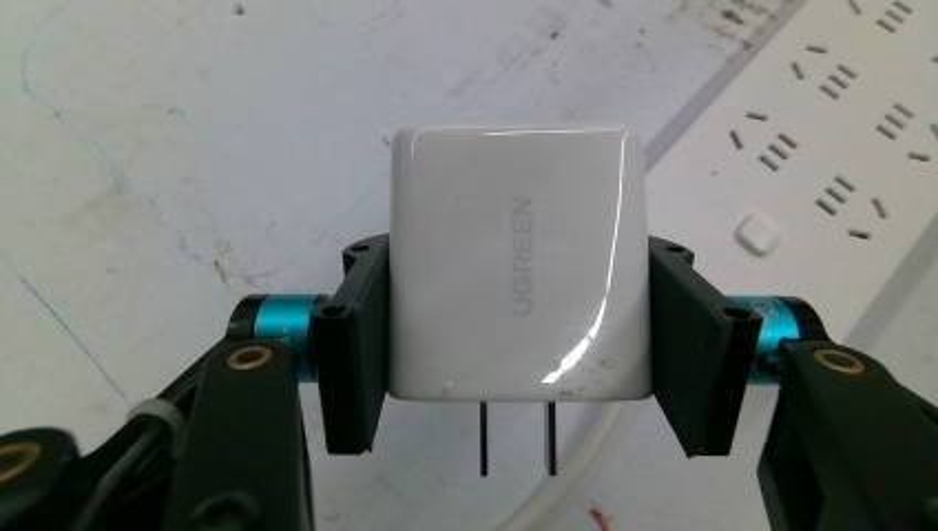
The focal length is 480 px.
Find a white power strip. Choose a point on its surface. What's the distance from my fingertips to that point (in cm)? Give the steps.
Where the fingertips would meet: at (510, 297), depth ≈ 11.4 cm
White power strip: at (793, 184), depth ≈ 17.5 cm
Ahead = object depth − fingertip depth = 17.5 − 11.4 = 6.1 cm
Right of the fingertips ≈ 10.9 cm
Down from the fingertips ≈ -3.7 cm
Total distance = √(ahead² + right² + down²) = √(6.1² + 10.9² + (-3.7)²) = 13.0 cm
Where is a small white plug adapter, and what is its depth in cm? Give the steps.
Location: (518, 233)
Edge pixels: (392, 264), (647, 264)
Size in pixels = 647 − 392 = 255 px
Actual size ≈ 4.9 cm
Depth = focal length × actual size ÷ size in pixels = 480 × 4.9 ÷ 255 = 9.2 cm
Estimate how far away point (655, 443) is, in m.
0.18
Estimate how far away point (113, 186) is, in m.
0.20
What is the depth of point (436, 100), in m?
0.22
